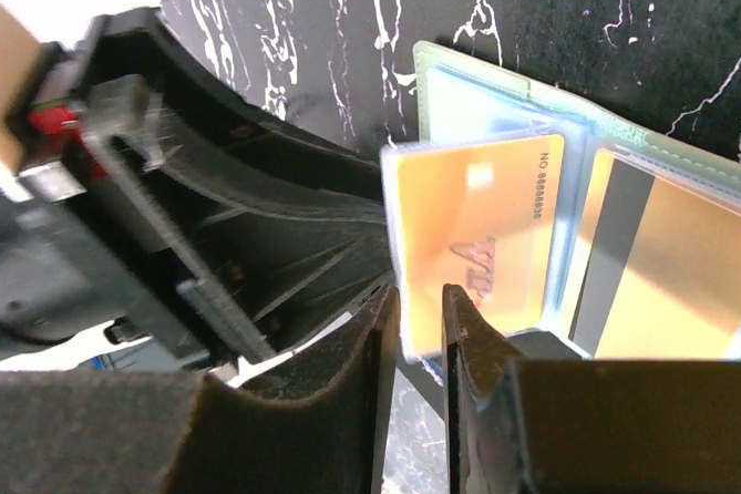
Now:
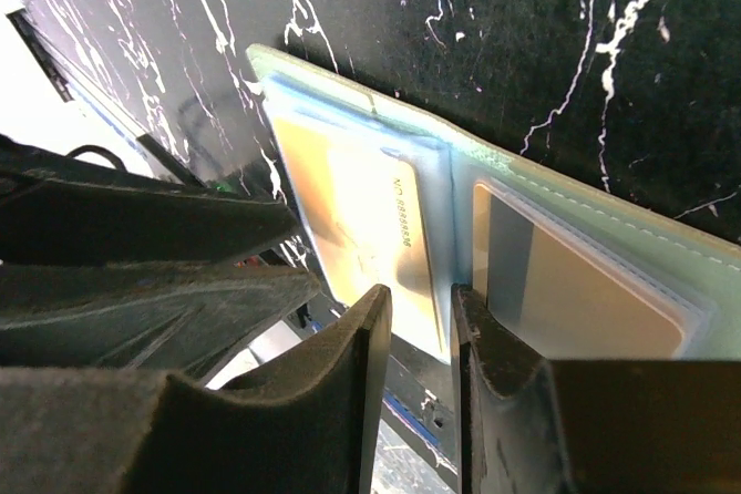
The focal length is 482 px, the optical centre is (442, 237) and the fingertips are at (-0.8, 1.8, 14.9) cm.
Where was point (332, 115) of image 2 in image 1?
[489, 98]
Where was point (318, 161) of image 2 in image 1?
[463, 138]
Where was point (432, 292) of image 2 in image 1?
[548, 257]
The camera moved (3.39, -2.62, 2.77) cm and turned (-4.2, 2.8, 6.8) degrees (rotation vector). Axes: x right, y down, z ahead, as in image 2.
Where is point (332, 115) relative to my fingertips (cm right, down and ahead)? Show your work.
Match in image 1: (489, 98)
Lens distortion: small
Corrected for the turn = (489, 98) rotated by (4.2, -2.8, -6.8) degrees = (447, 56)
Disparity in x = 447 - 332 = 115 px
Pixels from centre = 447 - 442 = 5 px
Depth = (focal length * move right - pixels from centre * move ahead) / disparity = (482 * 3.39 - 5 * 2.77) / 115 = (1633.98 - 13.85) / 115 = 1620.13 / 115 = 14.1 cm
Right of the camera = (x - centre x) * depth / focal length = (332 - 442) * 14.1 / 482 = -3.2 cm
Down from the camera = (y - centre y) * depth / focal length = (115 - 237) * 14.1 / 482 = -3.6 cm
From the fingertips = (right, down, depth) - fingertips = (-3.2, -3.6, 14.1) - (-0.8, 1.8, 14.9) = (-2.4, -5.4, -0.8) cm
Between the fingers? no
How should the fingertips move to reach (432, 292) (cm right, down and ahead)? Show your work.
Match in image 1: (548, 257)
Lens distortion: small
Corrected for the turn = (548, 257) rotated by (4.2, -2.8, -6.8) degrees = (523, 211)
Disparity in x = 523 - 432 = 91 px
Pixels from centre = 523 - 442 = 81 px
Depth = (focal length * move right - pixels from centre * move ahead) / disparity = (482 * 3.39 - 81 * 2.77) / 91 = (1633.98 - 224.37) / 91 = 1409.61 / 91 = 15.5 cm
Right of the camera = (x - centre x) * depth / focal length = (432 - 442) * 15.5 / 482 = -0.3 cm
Down from the camera = (y - centre y) * depth / focal length = (292 - 237) * 15.5 / 482 = 1.8 cm
From the fingertips = (right, down, depth) - fingertips = (-0.3, 1.8, 15.5) - (-0.8, 1.8, 14.9) = (0.5, 0.0, 0.6) cm
Between the fingers? yes
